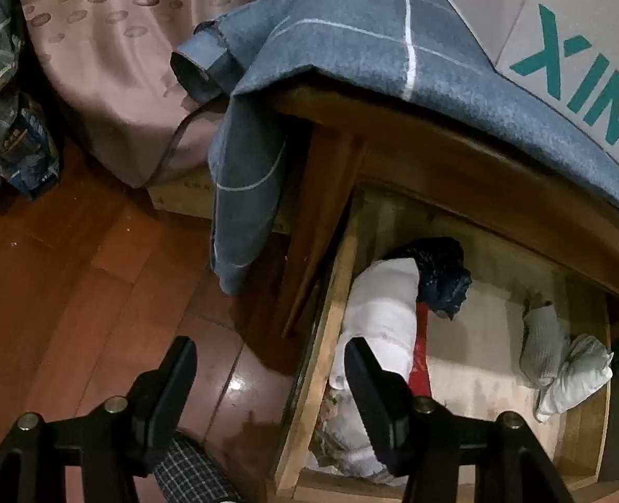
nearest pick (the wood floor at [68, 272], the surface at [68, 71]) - The surface at [68, 71].
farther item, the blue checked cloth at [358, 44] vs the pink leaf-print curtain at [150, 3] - The pink leaf-print curtain.
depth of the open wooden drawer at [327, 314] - 22 centimetres.
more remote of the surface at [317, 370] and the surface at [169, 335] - The surface at [169, 335].
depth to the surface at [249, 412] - 46 centimetres.
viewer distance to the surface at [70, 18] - 28 centimetres.
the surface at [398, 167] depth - 16 centimetres.
